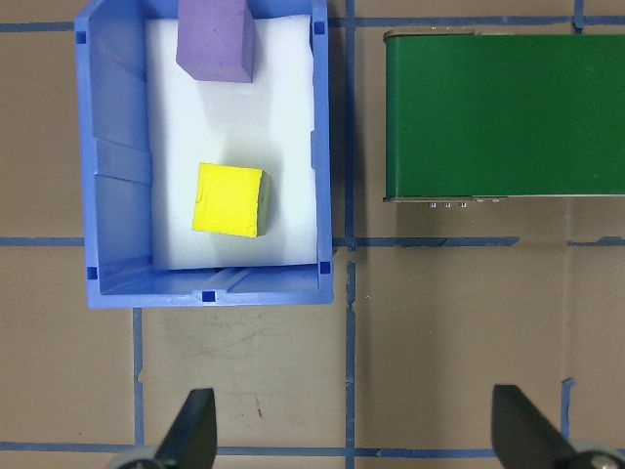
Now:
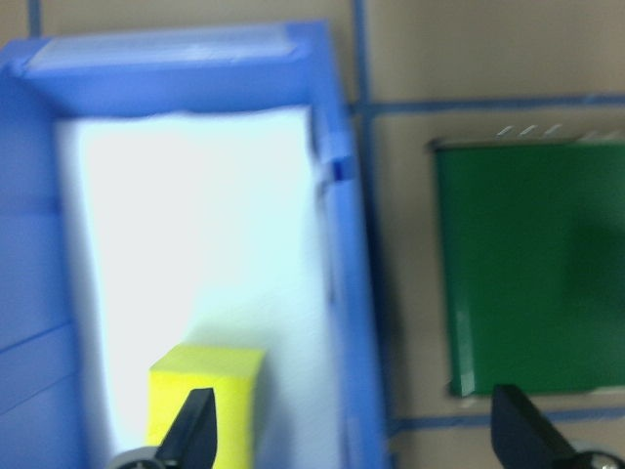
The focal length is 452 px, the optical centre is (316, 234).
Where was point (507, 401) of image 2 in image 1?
on the gripper
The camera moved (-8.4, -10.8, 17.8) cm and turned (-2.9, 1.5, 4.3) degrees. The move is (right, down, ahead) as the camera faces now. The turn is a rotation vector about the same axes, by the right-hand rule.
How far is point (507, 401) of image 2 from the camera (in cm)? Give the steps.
Same point in image 1: it moves with the camera, so can't triangulate
Depth ≈ 12.9 cm
